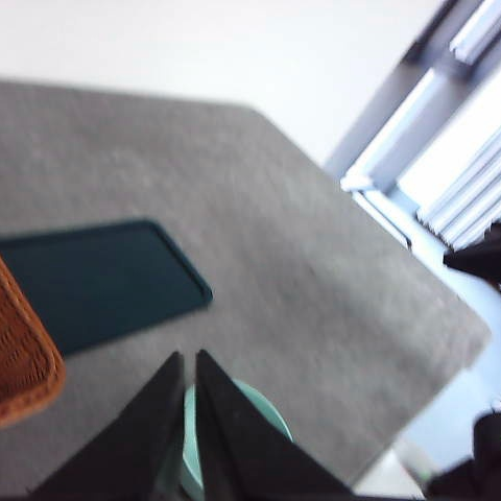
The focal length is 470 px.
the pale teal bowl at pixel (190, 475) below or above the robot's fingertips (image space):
below
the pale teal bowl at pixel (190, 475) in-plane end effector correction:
0 cm left, 23 cm down
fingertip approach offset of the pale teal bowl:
19 cm
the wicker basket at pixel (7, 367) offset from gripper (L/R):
16 cm left
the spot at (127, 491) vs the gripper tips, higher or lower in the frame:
lower
